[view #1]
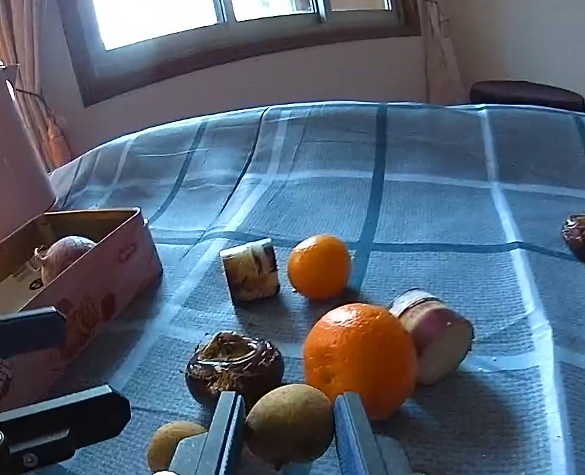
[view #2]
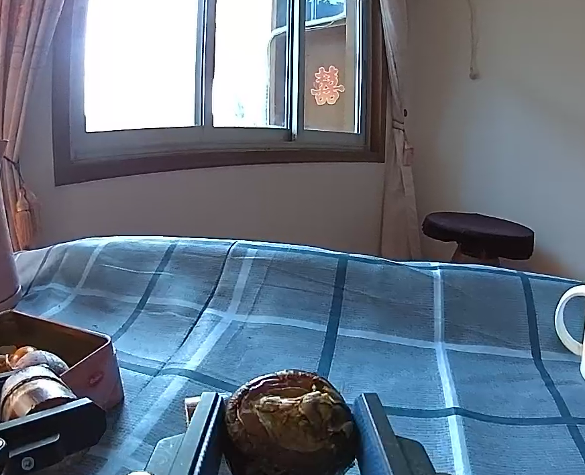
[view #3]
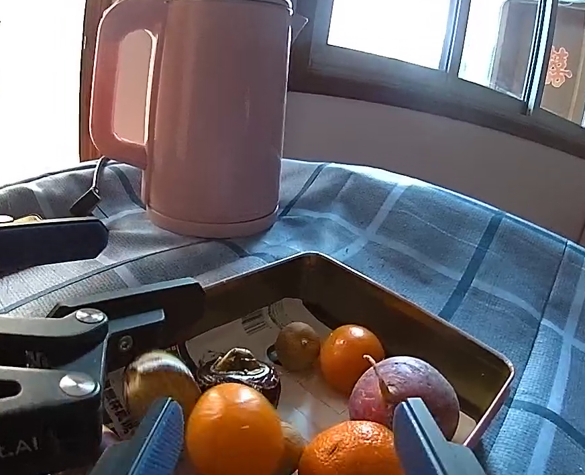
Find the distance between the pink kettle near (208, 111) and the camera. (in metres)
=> Around 0.347 metres.
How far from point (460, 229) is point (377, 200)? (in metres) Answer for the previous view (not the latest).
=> Around 0.651 metres.
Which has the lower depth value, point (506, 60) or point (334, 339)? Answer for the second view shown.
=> Point (334, 339).
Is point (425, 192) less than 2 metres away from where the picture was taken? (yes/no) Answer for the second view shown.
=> No.
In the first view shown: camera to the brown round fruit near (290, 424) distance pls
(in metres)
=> Around 0.109 metres.
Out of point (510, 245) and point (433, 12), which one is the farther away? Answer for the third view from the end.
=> Point (433, 12).
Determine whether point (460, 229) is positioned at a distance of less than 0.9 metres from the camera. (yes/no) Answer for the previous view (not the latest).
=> No.
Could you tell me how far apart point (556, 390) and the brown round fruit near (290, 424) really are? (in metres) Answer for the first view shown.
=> Around 0.117 metres.
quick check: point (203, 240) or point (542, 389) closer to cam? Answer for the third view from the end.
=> Point (542, 389).
